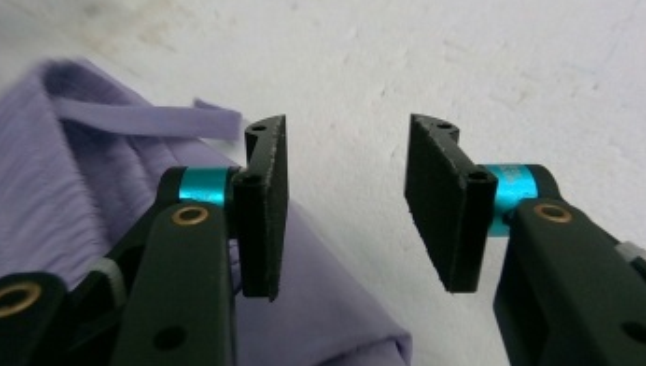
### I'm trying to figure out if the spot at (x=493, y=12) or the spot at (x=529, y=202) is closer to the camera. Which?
the spot at (x=529, y=202)

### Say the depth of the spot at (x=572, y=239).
6.6 cm

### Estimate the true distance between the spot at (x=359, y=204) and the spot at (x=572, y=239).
9.2 cm

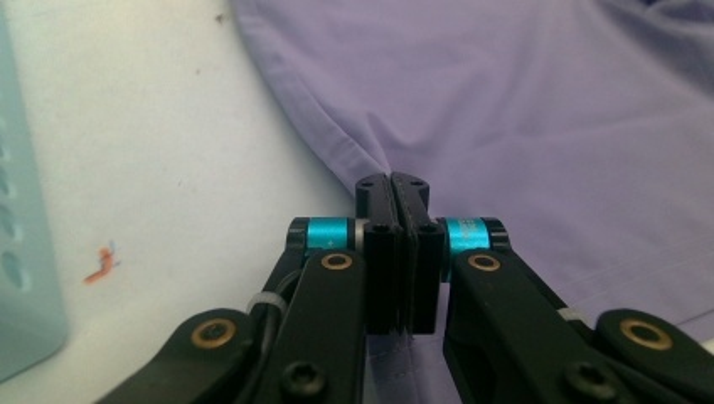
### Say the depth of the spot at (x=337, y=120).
14.5 cm

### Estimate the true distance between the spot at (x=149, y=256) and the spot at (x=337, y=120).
8.2 cm

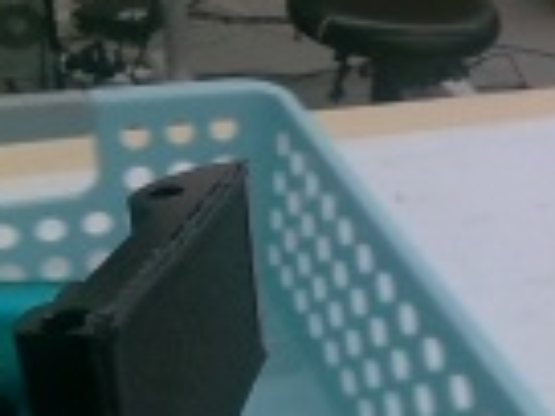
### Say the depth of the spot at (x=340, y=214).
27.7 cm

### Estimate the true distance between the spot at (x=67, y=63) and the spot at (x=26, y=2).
42.3 cm

